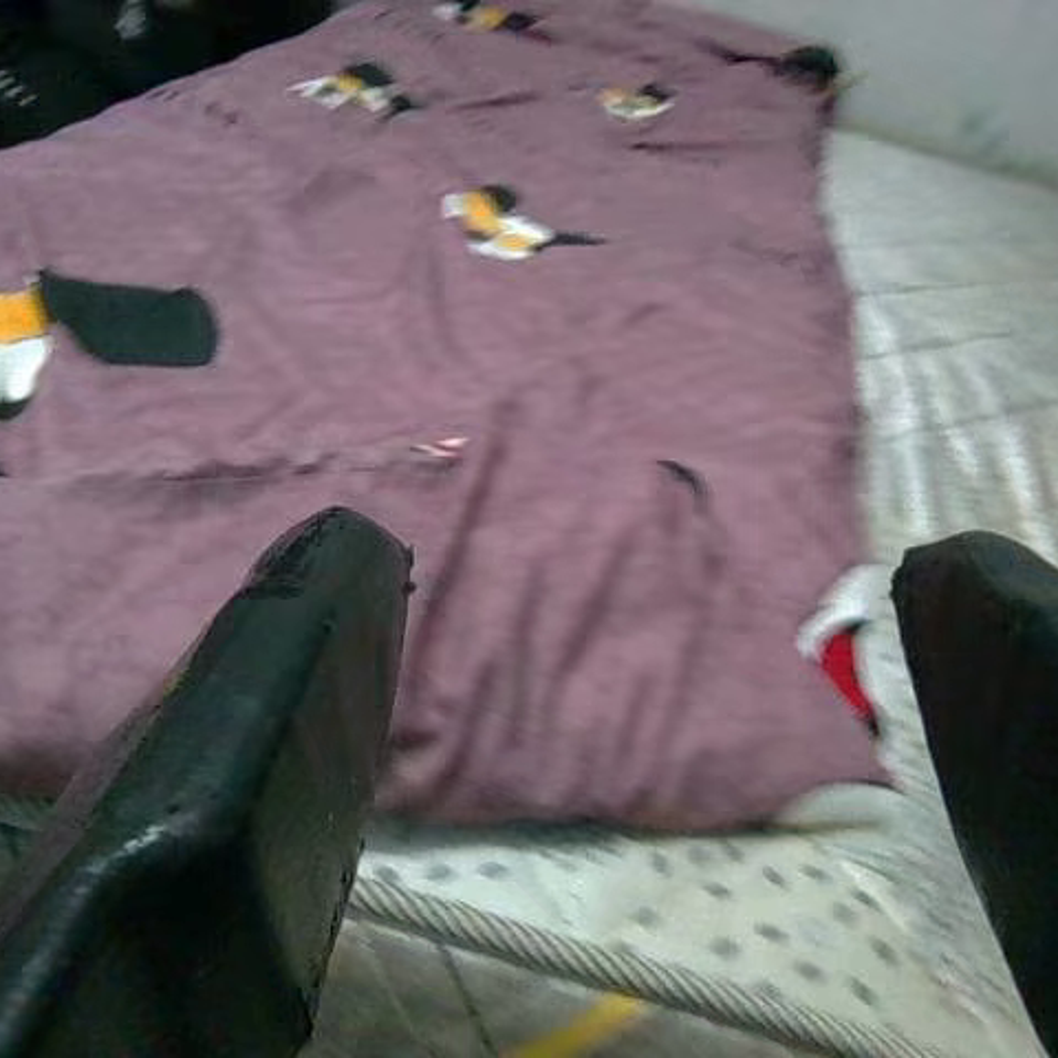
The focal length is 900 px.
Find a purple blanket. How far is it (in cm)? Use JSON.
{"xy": [578, 384], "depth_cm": 42.1}
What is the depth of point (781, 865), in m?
0.326
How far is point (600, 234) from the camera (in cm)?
72.0
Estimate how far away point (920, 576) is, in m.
0.099
